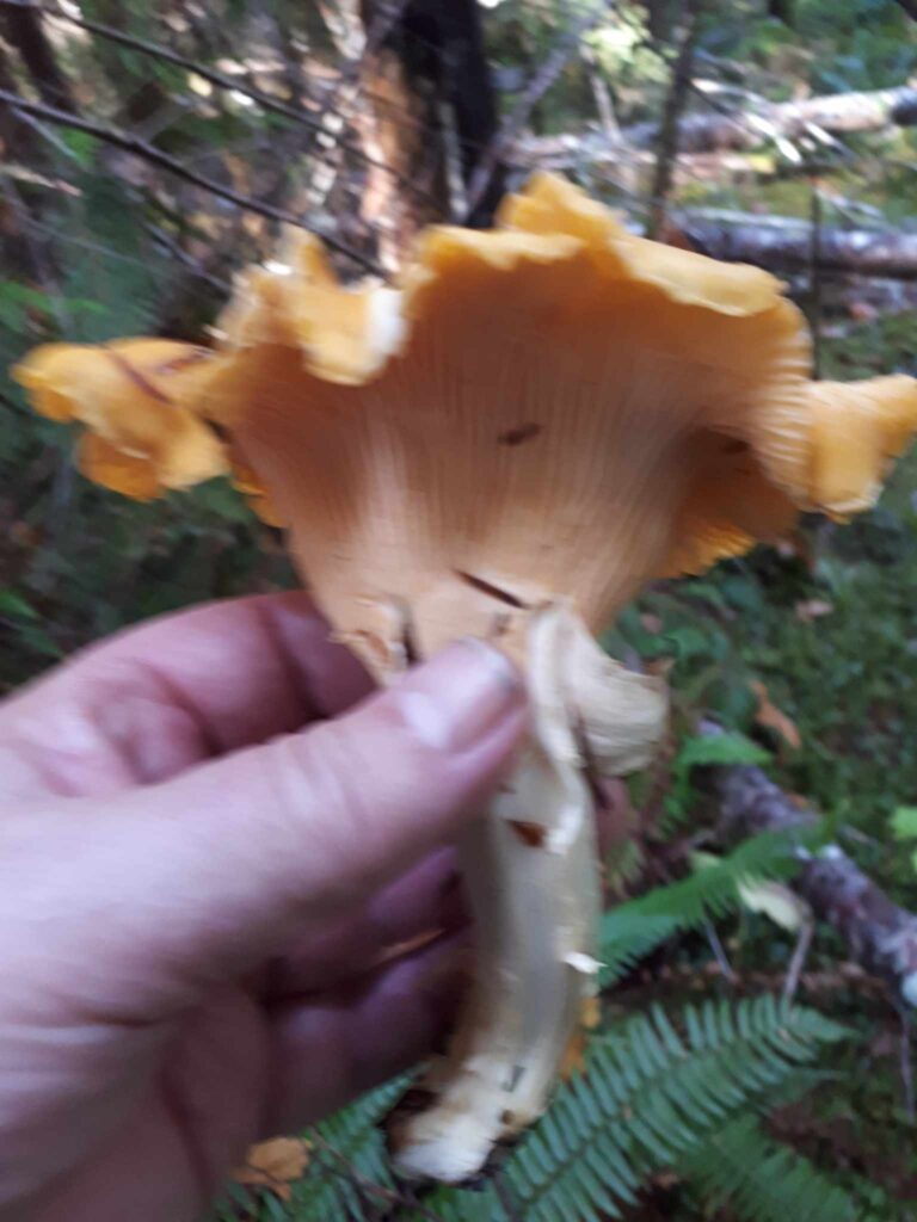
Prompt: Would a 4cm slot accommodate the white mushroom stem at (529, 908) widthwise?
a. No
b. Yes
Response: b

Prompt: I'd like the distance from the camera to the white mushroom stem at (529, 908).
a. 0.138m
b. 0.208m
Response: b

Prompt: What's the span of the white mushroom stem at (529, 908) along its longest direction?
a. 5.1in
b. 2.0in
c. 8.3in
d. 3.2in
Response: d

